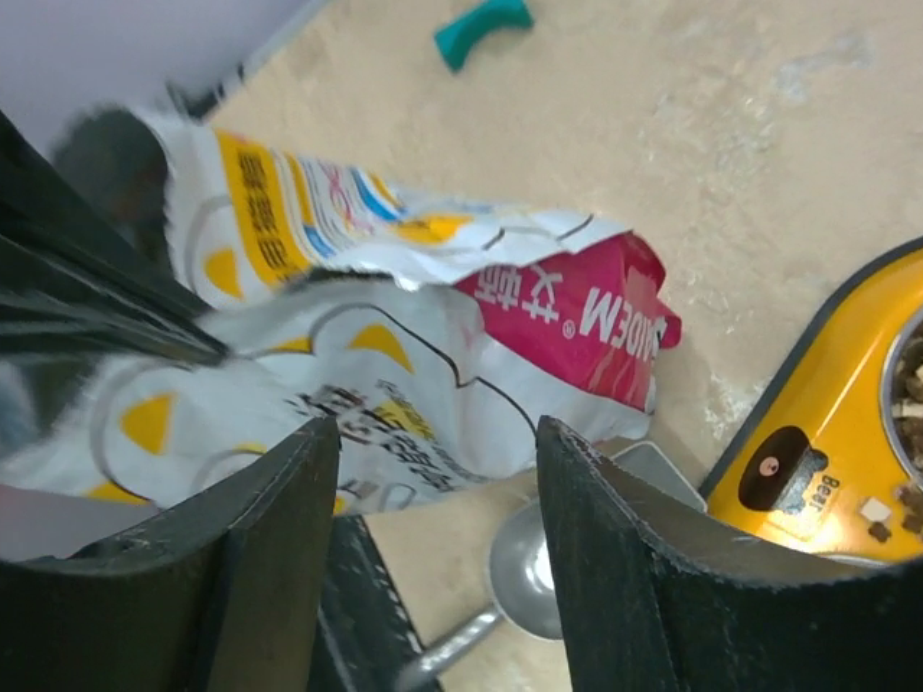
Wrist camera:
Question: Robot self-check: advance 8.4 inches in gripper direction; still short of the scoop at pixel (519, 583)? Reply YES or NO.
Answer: NO

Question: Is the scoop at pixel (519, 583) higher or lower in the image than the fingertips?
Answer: lower

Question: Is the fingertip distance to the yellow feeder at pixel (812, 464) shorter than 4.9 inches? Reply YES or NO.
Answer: NO

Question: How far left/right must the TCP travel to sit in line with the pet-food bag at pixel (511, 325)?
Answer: 1.1 inches right

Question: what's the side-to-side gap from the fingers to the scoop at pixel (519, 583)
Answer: 2.2 inches right

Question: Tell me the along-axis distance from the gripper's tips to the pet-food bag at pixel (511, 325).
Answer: 3.5 inches

